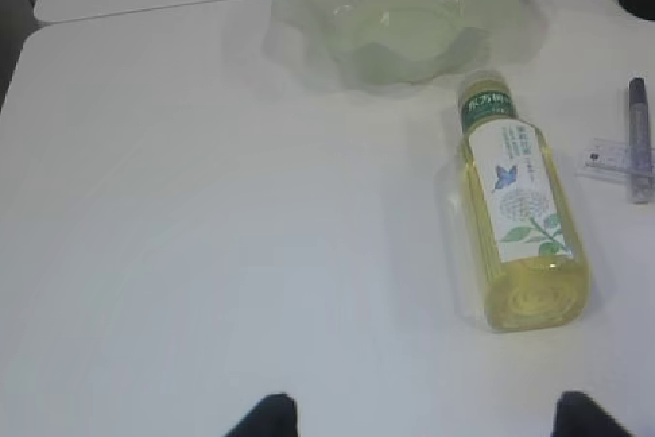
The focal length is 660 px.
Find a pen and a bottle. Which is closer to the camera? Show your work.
Pen: pixel (640, 113), depth ≈ 51.3 cm
Bottle: pixel (523, 231), depth ≈ 38.3 cm
Comparison: 38.3 < 51.3
Answer: bottle
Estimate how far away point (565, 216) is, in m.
0.393
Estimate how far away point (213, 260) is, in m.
0.462
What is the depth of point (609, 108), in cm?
53.7
